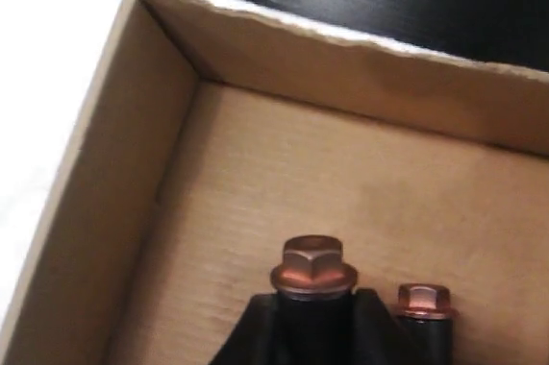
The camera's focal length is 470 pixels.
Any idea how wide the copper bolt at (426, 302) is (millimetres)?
11 millimeters
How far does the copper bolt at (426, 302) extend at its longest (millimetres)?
17 millimeters
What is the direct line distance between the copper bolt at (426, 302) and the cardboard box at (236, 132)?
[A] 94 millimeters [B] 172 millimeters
A
